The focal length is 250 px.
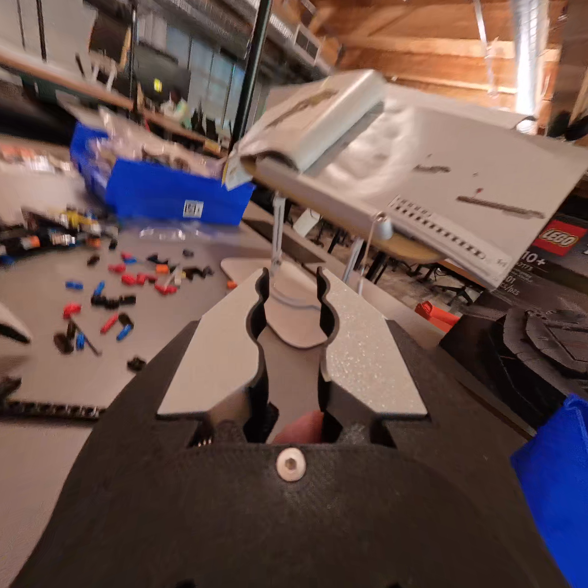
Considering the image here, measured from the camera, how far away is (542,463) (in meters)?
0.21

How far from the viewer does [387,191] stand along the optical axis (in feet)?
0.92

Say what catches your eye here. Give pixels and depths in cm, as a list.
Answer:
- blue bin [171, 194]: 46.2 cm

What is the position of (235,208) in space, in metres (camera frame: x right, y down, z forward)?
(-0.139, -0.202, 0.581)

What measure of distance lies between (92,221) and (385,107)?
1.438 ft

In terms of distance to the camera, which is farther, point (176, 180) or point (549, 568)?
point (176, 180)

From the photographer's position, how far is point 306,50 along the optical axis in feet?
15.42

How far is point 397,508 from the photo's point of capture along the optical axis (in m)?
0.04

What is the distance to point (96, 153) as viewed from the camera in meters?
0.47

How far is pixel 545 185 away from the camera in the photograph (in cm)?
25.7

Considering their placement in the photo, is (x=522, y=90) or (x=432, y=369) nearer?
(x=432, y=369)

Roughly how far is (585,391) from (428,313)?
1892 mm

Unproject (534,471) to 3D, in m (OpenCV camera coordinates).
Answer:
(0.209, 0.154, 0.214)

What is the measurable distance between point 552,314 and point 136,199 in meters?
0.67

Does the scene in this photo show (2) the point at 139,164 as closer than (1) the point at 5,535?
No

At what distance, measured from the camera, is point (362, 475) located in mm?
48

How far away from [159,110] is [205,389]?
618.8 cm

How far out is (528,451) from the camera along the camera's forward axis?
0.25m
